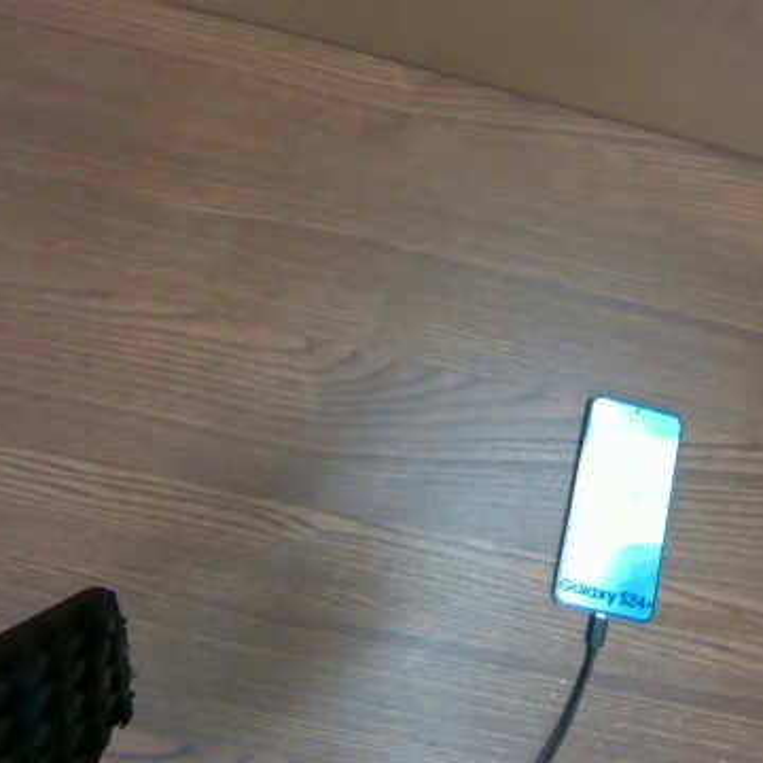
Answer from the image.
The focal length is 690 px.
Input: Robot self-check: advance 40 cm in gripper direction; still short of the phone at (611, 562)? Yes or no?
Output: no
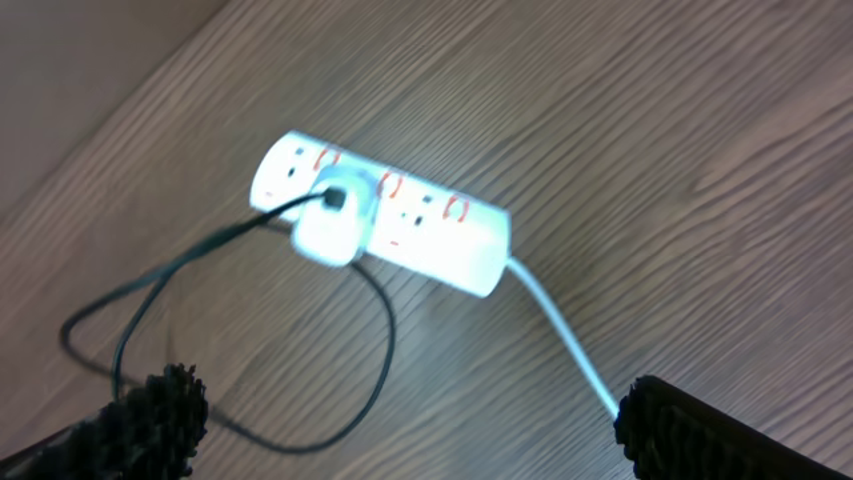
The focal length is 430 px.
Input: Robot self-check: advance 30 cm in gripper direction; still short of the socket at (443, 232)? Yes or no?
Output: no
